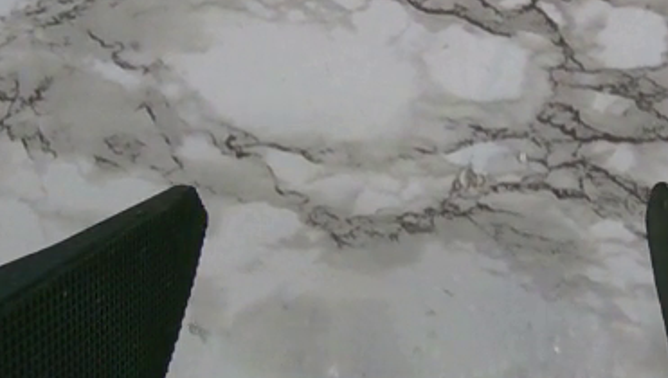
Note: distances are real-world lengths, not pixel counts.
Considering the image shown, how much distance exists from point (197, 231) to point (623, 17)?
5.35 inches

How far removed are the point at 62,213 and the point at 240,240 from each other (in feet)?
0.190

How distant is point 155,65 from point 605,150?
143mm

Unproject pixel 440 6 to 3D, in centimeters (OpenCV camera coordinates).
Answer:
(3.3, -5.6, 23.4)

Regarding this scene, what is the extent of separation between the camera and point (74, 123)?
0.847 ft

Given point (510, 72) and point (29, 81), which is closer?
point (510, 72)

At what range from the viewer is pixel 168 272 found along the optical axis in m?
0.142

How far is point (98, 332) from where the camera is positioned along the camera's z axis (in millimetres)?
115

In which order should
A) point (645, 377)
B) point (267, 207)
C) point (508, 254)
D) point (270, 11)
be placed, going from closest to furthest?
point (645, 377)
point (508, 254)
point (267, 207)
point (270, 11)

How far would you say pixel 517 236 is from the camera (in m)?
0.203

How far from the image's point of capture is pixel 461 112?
0.220 m

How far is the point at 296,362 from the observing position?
0.210 meters

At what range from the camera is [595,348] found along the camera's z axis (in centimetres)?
18.8

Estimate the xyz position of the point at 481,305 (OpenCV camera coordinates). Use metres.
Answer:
(0.038, 0.030, 0.200)

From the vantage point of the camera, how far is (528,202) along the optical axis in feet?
0.673

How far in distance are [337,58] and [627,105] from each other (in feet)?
0.287

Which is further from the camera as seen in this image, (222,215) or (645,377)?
(222,215)

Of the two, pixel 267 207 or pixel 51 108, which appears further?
pixel 51 108

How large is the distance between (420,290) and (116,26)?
138 millimetres

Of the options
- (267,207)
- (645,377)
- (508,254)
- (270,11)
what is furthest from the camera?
(270,11)

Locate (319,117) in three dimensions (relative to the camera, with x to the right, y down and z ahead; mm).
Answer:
(-4, -21, 233)

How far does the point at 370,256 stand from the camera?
0.701ft

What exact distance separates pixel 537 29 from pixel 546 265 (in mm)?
71
